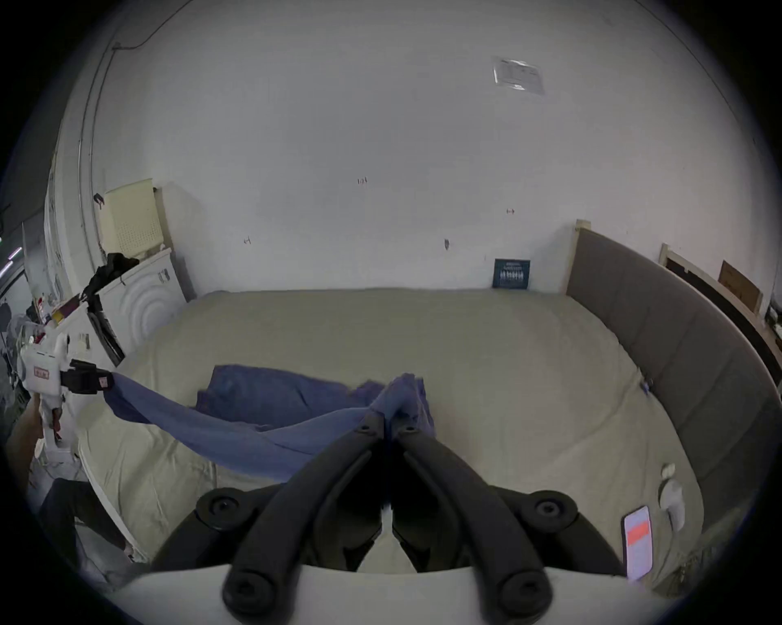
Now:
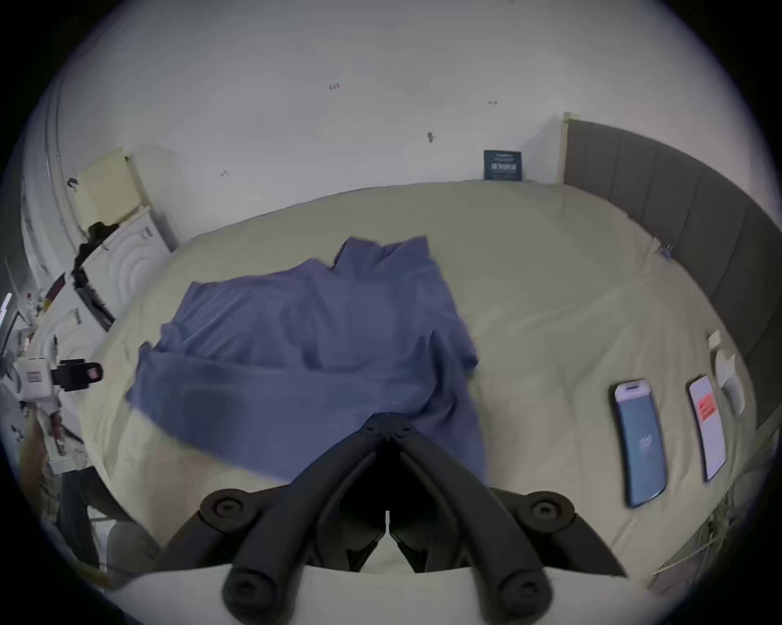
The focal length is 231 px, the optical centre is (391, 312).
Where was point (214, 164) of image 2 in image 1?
[236, 229]
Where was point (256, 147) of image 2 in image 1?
[278, 226]
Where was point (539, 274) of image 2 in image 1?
[510, 448]
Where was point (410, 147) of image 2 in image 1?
[425, 253]
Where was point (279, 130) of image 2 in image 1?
[302, 214]
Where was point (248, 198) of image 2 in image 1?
[266, 272]
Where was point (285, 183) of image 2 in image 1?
[302, 267]
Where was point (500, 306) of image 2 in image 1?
hidden
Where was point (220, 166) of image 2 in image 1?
[242, 234]
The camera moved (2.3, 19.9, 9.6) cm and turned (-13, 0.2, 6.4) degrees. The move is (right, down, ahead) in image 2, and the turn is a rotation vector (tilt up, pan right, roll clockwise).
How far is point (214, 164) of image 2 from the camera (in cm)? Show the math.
Match in image 1: (236, 229)
Lens distortion: too large to triangulate
Depth ≈ 78.2 cm
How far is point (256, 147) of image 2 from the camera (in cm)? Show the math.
Match in image 1: (278, 226)
Lens distortion: too large to triangulate
Depth ≈ 76.6 cm
